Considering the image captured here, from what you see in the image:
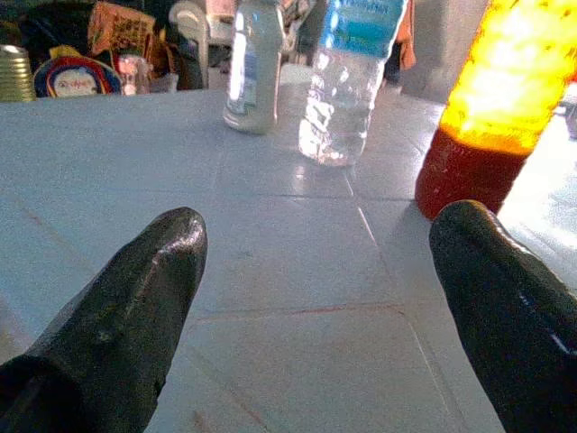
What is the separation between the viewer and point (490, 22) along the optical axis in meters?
0.217

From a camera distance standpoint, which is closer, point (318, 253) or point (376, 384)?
point (376, 384)

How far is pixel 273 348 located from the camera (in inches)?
5.83

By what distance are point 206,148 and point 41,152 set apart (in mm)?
121

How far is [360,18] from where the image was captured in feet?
0.870

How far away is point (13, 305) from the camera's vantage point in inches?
5.78

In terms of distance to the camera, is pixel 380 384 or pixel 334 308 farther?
pixel 334 308

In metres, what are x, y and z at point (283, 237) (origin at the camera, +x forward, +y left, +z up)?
(0.219, 0.002, -0.015)

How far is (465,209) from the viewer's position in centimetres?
9.2

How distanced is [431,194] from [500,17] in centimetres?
11.6

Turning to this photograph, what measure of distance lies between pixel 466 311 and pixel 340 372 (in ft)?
0.250

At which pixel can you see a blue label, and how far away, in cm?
(363, 29), 26.7 cm

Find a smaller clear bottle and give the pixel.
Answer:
[253,63]

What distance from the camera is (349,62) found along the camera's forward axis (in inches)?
11.06

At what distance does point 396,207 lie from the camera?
0.279 m

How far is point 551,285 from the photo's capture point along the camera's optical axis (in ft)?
0.213

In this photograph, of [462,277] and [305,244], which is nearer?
[462,277]

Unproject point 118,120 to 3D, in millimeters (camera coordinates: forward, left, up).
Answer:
(345, 160, 87)

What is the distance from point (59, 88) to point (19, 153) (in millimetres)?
1275
